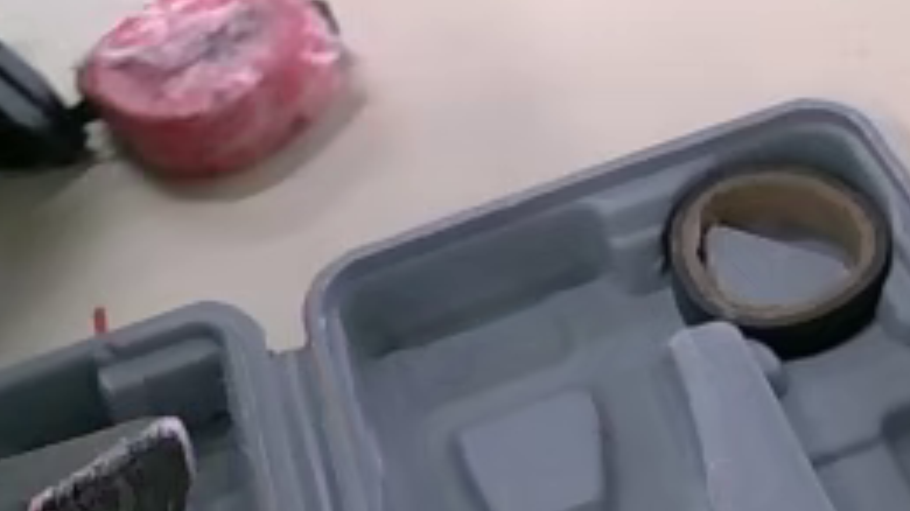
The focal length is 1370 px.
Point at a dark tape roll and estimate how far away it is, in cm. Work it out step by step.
Position in the image: (764, 197)
Edges: (666, 262), (887, 262)
Size in the image = 887 - 666 = 221 px
Actual size ~ 4.2 cm
Distance from the camera = focal length * actual size / size in the image = 1370 * 4.2 / 221 = 26.0 cm
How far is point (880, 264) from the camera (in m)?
0.257
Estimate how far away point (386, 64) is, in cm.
34.3
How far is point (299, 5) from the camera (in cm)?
34.1
